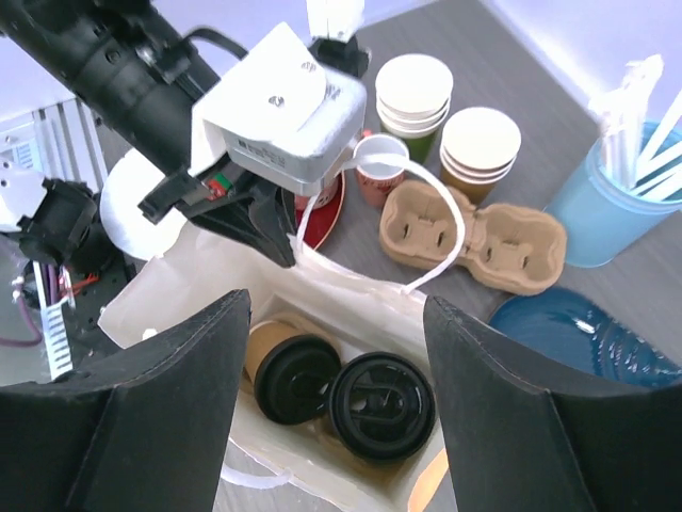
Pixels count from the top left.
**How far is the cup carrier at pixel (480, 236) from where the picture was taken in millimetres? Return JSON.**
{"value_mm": 489}

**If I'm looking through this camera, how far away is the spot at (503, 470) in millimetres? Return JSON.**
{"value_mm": 78}

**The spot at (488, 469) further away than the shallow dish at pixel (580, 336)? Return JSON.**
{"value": false}

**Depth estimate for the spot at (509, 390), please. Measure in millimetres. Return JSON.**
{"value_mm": 75}

